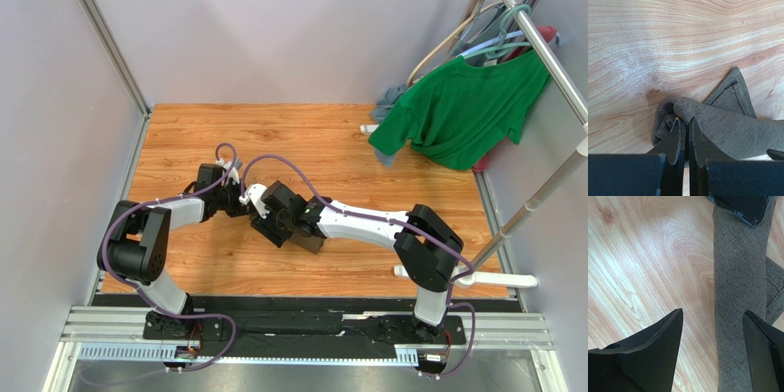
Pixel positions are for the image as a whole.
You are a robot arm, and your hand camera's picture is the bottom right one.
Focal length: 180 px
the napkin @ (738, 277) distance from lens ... 0.175 metres
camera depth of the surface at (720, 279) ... 0.179 metres
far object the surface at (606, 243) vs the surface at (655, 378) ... the surface at (606, 243)
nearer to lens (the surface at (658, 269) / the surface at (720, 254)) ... the surface at (720, 254)
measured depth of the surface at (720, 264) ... 0.176 metres
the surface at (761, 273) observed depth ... 0.176 metres
